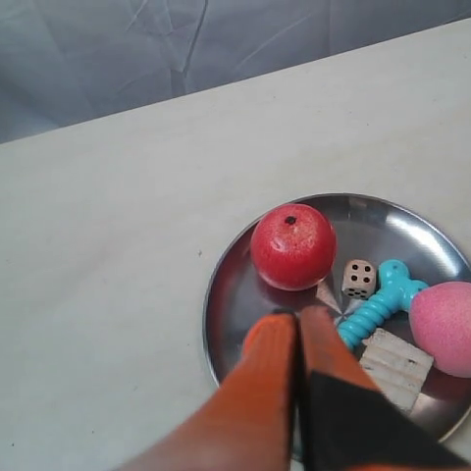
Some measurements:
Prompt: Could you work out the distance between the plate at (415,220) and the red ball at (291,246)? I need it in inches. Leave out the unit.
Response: 5.9

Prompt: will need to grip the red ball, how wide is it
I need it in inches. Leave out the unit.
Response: 3.1

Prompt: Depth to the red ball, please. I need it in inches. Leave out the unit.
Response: 16.8

